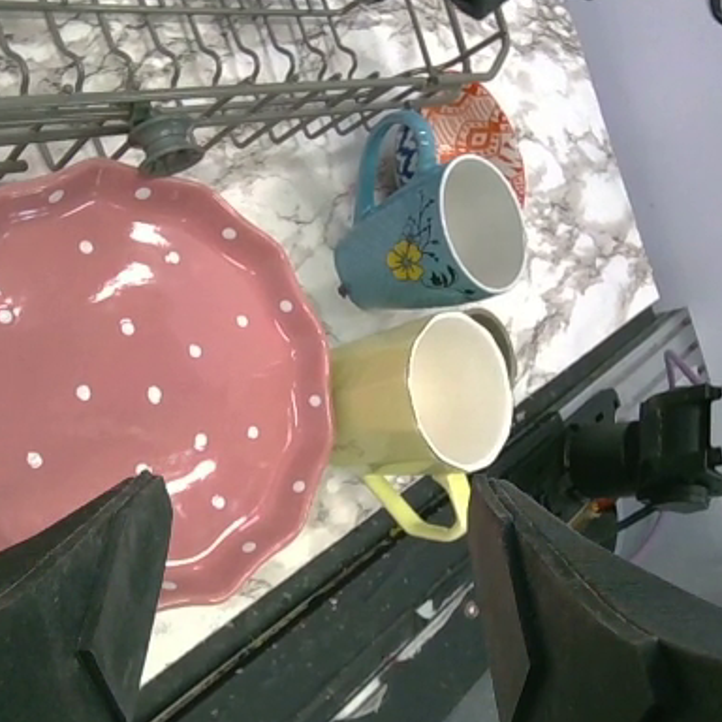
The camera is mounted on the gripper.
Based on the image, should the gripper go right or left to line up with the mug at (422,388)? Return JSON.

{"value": "right"}

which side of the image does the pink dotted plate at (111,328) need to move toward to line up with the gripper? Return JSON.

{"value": "right"}

